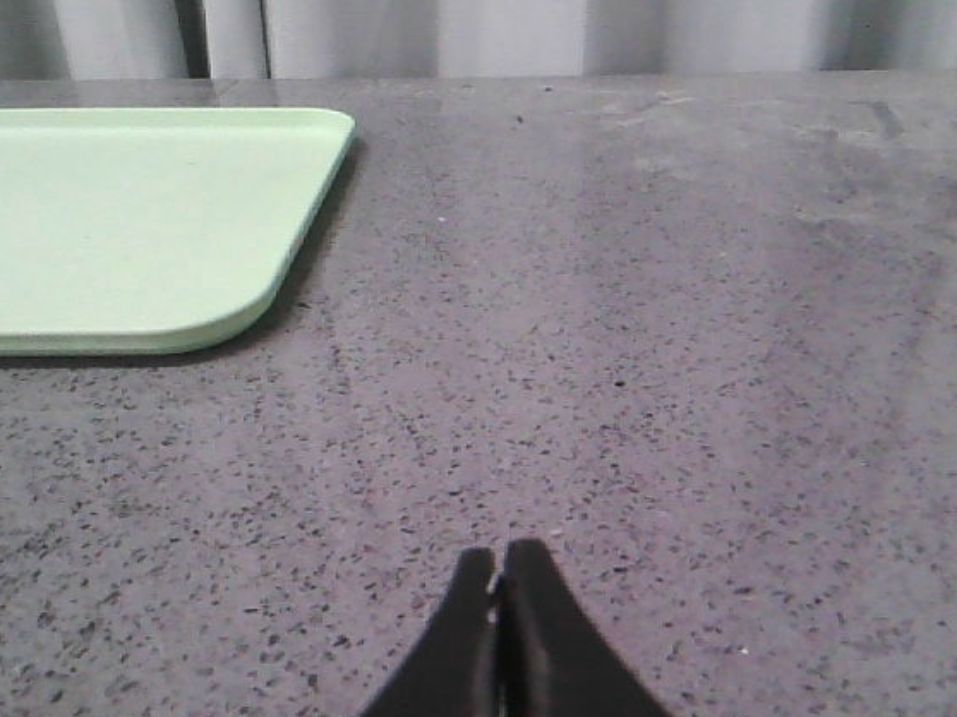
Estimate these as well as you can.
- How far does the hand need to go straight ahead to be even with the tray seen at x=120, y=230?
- About 27.0 centimeters, forward only.
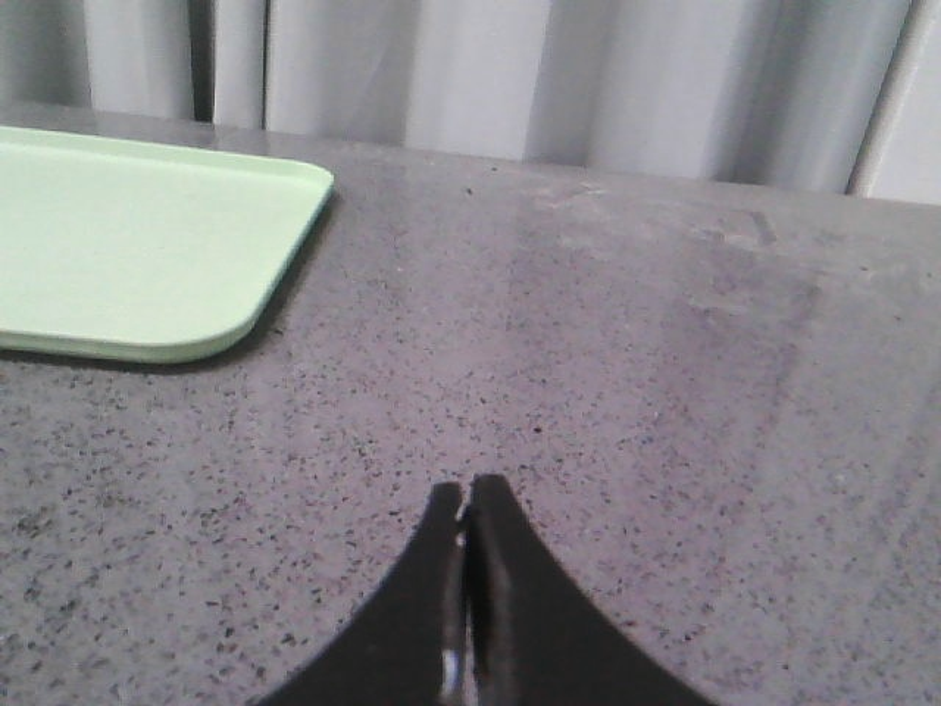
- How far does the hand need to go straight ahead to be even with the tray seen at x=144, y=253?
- About 26.4 centimeters, forward only.
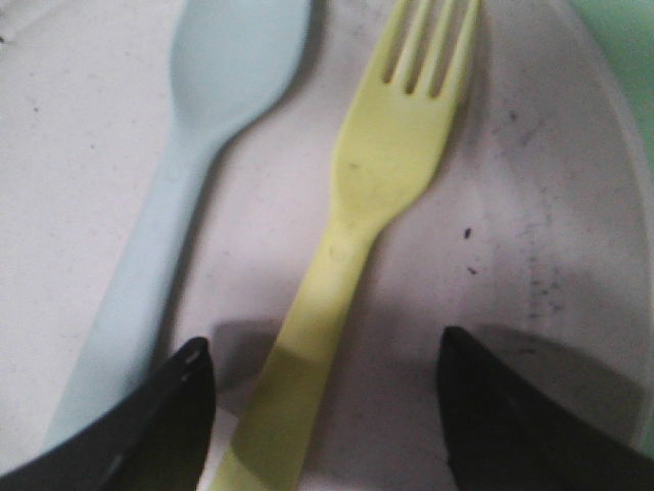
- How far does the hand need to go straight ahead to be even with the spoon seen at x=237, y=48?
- About 2.6 centimeters, forward only.
